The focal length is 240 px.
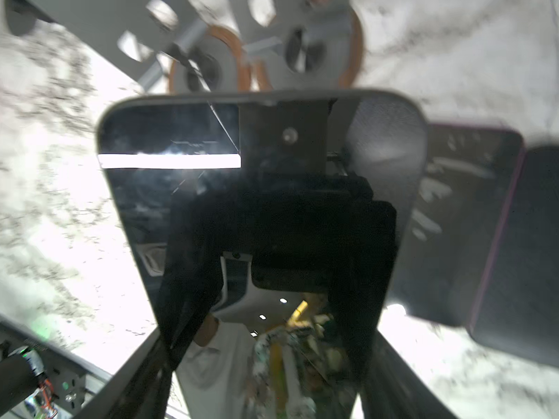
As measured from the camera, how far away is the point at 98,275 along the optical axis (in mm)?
294

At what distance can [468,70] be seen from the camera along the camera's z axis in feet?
0.596

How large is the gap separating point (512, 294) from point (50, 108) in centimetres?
51.0

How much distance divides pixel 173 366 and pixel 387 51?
0.240m

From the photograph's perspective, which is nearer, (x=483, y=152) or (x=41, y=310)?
(x=483, y=152)

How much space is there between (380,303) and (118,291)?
327 millimetres

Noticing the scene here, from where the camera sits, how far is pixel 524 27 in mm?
172

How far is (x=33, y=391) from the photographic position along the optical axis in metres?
0.330

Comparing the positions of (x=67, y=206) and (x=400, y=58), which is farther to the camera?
(x=67, y=206)

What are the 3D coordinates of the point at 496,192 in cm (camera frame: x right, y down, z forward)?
(15.3, -1.1, 18.0)

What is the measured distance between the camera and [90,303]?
0.997 feet

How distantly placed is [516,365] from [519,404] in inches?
1.19

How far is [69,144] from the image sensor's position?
10.95 inches

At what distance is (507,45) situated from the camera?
17.5 cm

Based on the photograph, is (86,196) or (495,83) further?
(86,196)

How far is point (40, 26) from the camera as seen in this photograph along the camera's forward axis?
0.870 ft

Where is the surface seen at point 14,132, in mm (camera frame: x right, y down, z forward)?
(-376, -102, 299)
